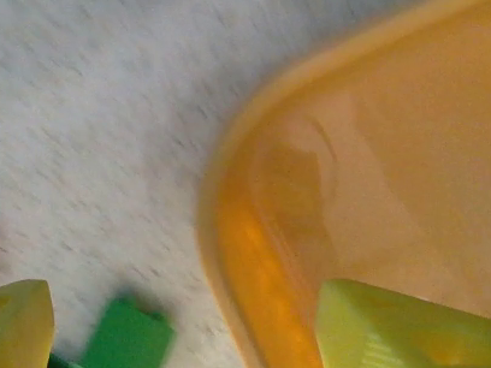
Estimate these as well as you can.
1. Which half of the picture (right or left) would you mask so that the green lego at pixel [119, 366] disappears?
left
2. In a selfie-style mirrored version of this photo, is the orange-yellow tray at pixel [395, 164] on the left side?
yes
